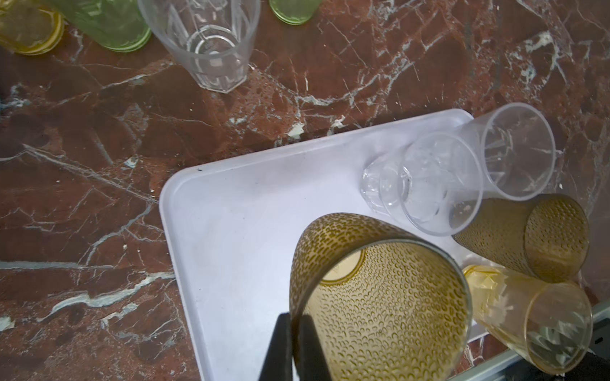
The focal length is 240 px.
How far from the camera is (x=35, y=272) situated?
0.22 meters

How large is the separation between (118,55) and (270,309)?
0.961 feet

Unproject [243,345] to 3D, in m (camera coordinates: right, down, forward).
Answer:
(-0.067, 0.157, 0.260)

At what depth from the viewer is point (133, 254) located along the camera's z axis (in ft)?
0.79

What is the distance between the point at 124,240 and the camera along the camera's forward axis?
0.787ft

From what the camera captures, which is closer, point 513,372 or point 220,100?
point 220,100

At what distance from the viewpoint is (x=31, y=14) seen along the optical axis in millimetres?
215

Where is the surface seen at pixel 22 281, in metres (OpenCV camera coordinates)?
(-0.267, 0.080, 0.222)

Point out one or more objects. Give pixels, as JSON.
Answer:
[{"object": "dark olive-brown dimpled glass", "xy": [378, 305]}]

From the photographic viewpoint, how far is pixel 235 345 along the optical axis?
0.26 metres

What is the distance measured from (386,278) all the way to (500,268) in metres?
0.23

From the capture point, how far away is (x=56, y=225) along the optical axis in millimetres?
228

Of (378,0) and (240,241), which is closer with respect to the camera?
(240,241)

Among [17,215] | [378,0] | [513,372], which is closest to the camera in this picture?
[17,215]

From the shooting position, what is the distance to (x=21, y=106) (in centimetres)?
22.2

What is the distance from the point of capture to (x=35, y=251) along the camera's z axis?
22.4cm

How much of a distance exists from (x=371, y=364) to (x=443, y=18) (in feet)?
1.25

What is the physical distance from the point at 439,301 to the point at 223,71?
0.21 metres
